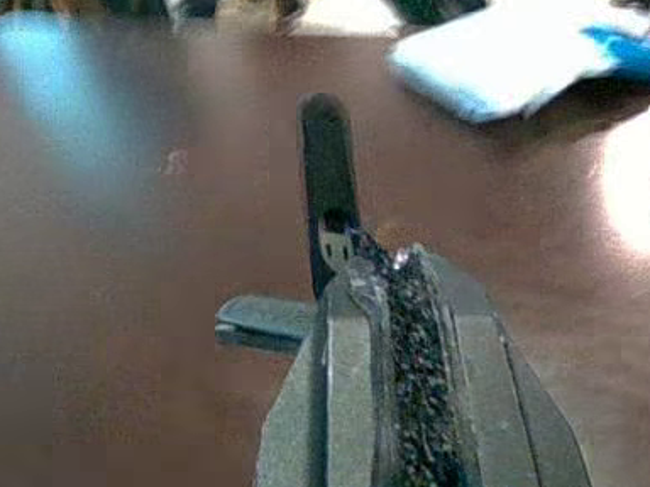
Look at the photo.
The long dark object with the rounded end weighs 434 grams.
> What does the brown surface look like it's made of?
It looks like smooth, slightly shiny wood or a wood-like laminate.
> Check if the spot at pixel (373,465) is closer to camera than the spot near (319,229).
Yes
> Determine whether the spot at pixel (396,476) or the spot at pixel (544,278) is closer to the camera.
The spot at pixel (396,476)
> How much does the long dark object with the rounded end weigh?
It weighs 434 grams.
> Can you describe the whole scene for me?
A grey gripper reaches over a glossy brown surface, close to a long, dark object with a rounded end and a small grey piece to its left. A blurry white and blue item lies toward the top right, and there are bright reflections on the left and right. The background along the top edge is cluttered and hard to make out.
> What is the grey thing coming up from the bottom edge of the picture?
It appears to be the robot's gripper, with grey jaws and a dark, speckled strip between them.
> What's the straight distance from the spot at pixel (373,465) over to the spot near (319,229)?
63 mm
> camera-to-spot at pixel (498,88) minus camera-to-spot at pixel (495,438)?
347 mm
